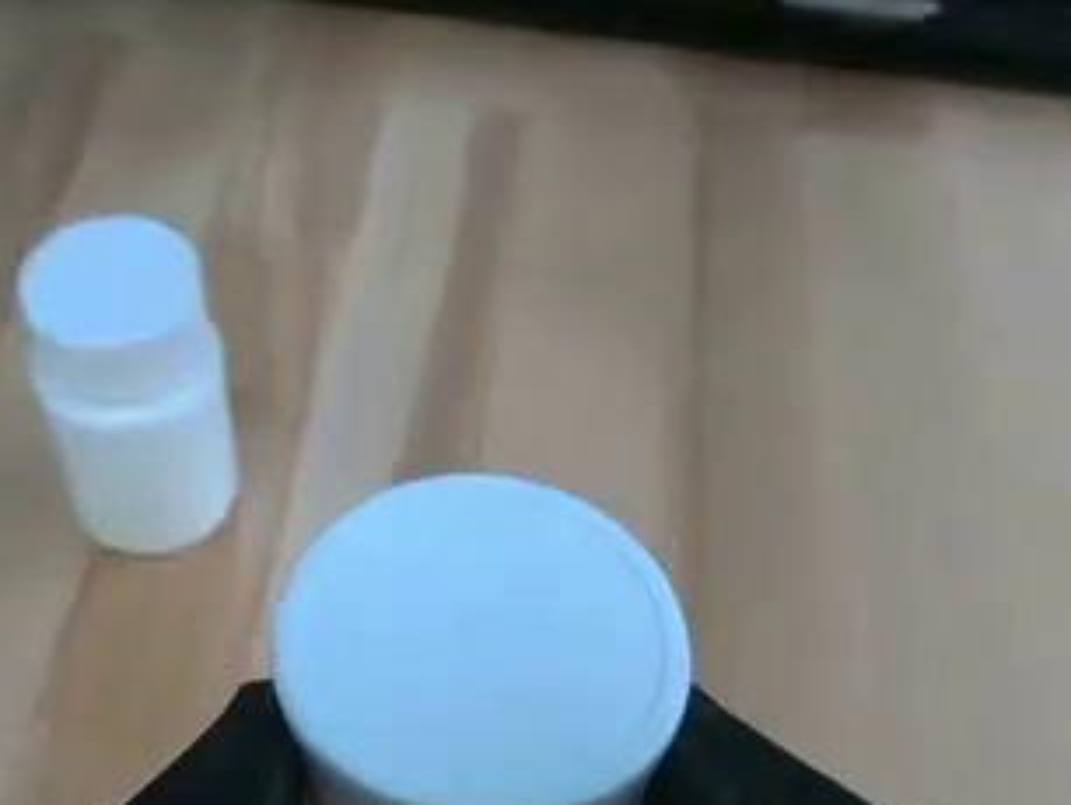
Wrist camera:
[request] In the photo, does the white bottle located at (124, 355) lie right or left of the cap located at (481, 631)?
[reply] Left.
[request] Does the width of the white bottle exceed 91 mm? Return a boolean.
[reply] False
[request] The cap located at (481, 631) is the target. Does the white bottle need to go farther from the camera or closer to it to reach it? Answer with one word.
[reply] Closer.
